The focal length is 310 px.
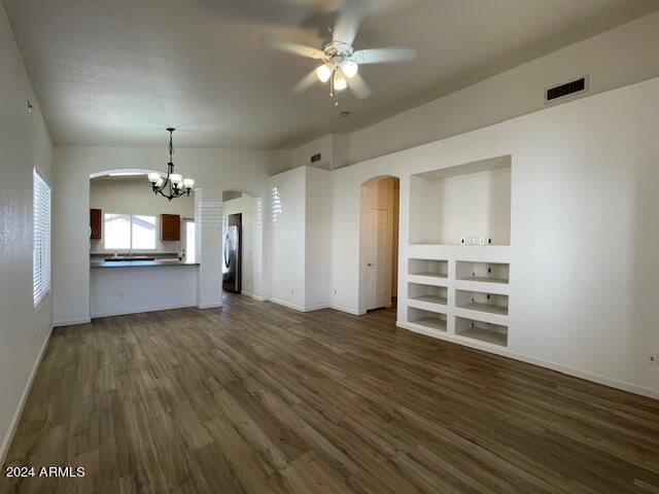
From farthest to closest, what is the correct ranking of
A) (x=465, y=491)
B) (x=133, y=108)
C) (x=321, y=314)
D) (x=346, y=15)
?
(x=321, y=314) > (x=133, y=108) > (x=346, y=15) > (x=465, y=491)

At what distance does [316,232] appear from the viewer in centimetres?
625

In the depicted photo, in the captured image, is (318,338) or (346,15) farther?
(318,338)

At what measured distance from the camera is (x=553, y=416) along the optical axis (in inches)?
99.1

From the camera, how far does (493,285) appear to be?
393cm

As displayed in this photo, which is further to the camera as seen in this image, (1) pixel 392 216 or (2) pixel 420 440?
(1) pixel 392 216

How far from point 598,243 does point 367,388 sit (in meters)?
2.73

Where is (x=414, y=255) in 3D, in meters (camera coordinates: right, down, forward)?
(1.33, 0.14, 4.84)

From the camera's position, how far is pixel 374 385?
119 inches

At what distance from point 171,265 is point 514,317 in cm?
596

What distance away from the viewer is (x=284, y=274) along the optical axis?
665 cm

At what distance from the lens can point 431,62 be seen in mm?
3598

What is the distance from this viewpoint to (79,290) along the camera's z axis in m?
5.22

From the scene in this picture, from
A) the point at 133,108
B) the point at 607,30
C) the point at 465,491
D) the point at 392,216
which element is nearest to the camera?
the point at 465,491

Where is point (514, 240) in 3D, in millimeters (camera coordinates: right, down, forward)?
(2217, -80, 3703)

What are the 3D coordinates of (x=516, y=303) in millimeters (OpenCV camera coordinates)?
(2235, 671, 3691)

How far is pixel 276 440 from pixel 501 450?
1549 mm

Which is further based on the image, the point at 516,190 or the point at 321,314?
the point at 321,314

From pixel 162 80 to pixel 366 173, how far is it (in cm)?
340

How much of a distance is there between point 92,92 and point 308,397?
4.00m

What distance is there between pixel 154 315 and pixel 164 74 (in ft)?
14.1

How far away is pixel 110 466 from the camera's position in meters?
1.91

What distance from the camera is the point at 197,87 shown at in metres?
3.61
